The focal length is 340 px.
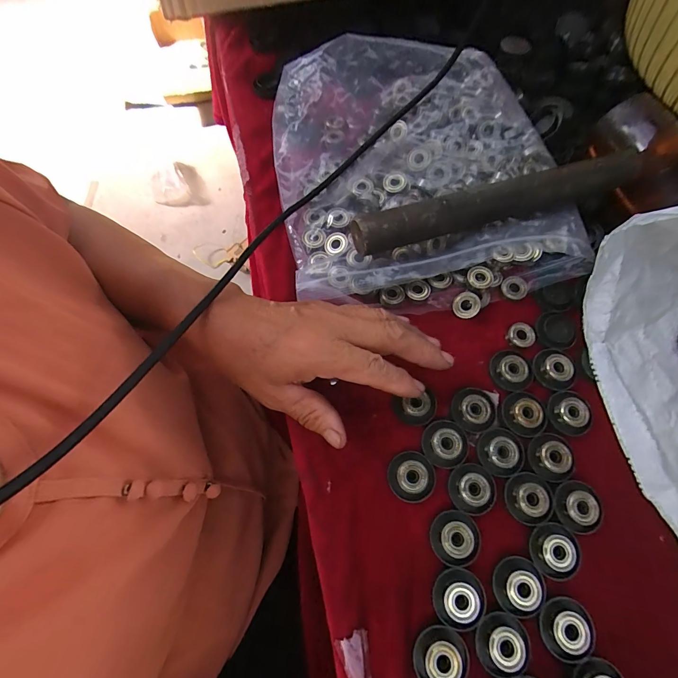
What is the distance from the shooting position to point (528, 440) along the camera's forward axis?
25.0 centimetres

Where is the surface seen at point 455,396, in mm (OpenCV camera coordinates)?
(90, 45, 266)

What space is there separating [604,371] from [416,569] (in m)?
0.204

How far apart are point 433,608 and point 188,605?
0.171 metres

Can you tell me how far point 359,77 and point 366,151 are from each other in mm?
73

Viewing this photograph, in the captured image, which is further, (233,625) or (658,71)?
(658,71)

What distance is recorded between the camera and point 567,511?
0.238 metres

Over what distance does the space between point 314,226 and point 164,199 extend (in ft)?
3.845

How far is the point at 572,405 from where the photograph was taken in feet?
0.839

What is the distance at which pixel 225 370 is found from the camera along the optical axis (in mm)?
218

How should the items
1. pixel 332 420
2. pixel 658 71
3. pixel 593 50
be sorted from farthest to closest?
pixel 593 50 → pixel 658 71 → pixel 332 420

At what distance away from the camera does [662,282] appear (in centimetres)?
27.3

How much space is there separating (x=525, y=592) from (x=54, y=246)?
14.77 inches

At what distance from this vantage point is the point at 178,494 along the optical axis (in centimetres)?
21.9

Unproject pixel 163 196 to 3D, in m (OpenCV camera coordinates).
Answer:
(-0.620, -0.504, 1.216)

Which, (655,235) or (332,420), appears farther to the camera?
(655,235)

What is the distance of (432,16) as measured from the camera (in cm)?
37.8

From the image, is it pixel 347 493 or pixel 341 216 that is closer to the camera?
pixel 347 493

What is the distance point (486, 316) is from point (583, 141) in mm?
237

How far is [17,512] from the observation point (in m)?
0.150

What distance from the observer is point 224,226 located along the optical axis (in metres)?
1.216

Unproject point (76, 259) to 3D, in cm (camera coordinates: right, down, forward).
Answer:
(-18.5, -5.6, 24.2)

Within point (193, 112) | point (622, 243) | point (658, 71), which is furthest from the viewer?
point (193, 112)
